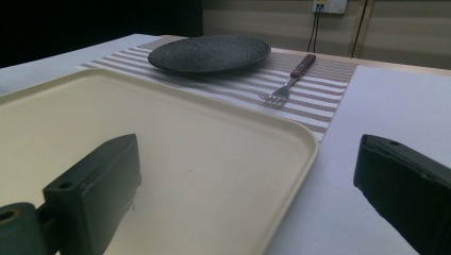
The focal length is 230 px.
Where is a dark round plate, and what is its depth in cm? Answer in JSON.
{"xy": [210, 51], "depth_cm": 43.8}
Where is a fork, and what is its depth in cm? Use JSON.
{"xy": [291, 80], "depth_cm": 32.4}
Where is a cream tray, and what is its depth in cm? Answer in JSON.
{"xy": [161, 154], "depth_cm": 20.5}
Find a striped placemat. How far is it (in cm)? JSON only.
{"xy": [320, 98], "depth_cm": 28.0}
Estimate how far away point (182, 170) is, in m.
0.186
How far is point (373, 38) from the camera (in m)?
1.260
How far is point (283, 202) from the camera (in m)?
0.152
